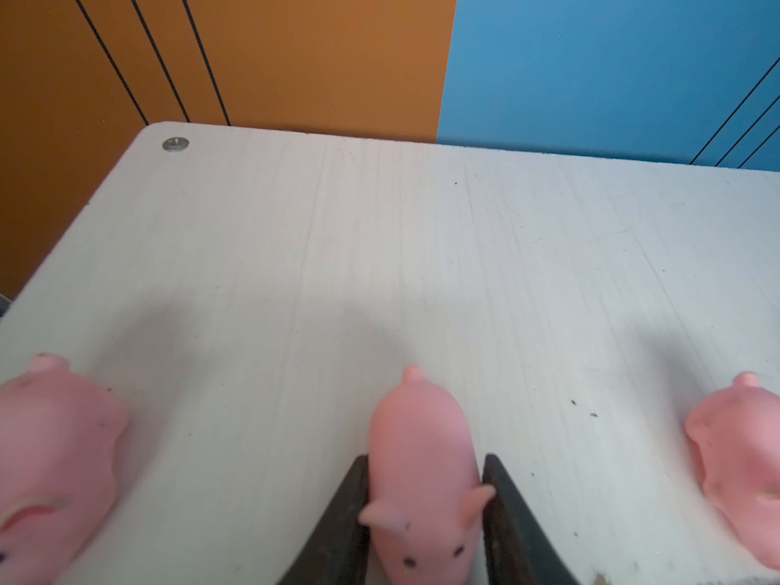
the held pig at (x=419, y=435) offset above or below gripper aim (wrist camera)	Up by 0.6 in.
